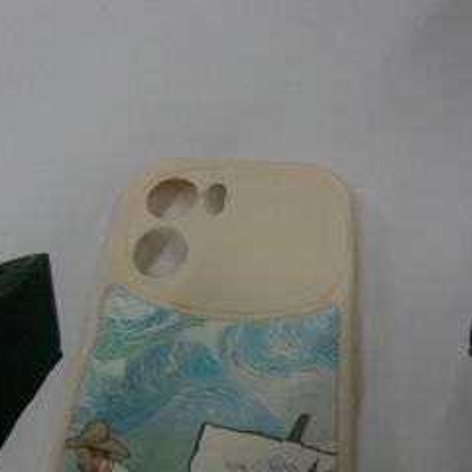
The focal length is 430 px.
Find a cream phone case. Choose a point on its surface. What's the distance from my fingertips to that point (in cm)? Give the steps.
Where the fingertips would meet: pixel (265, 264), depth ≈ 11.4 cm
Cream phone case: pixel (246, 295), depth ≈ 13.4 cm
Forward = object depth − fingertip depth = 13.4 − 11.4 = 2.0 cm
Right of the fingertips ≈ -0.4 cm
Down from the fingertips ≈ 1.1 cm
Straight-line distance = √(forward² + right² + down²) = √(2.0² + (-0.4)² + 1.1²) = 2.3 cm
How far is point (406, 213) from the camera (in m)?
0.154
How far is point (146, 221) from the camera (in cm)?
14.9
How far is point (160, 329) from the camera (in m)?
0.130
